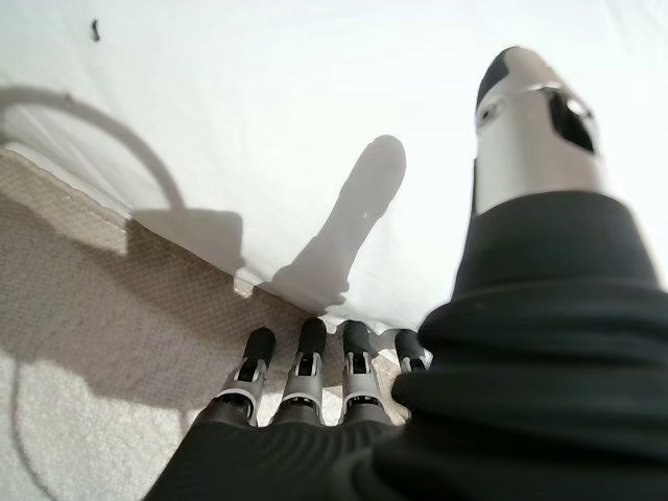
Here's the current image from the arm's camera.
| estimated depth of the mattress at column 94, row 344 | 17.2 centimeters |
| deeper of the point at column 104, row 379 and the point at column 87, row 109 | the point at column 104, row 379 |
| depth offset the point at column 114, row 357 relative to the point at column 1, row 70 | 4.8 centimeters |
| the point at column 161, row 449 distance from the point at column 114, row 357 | 5.5 centimeters |
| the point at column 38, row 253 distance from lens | 16.9 centimeters |
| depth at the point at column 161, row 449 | 17.2 centimeters |
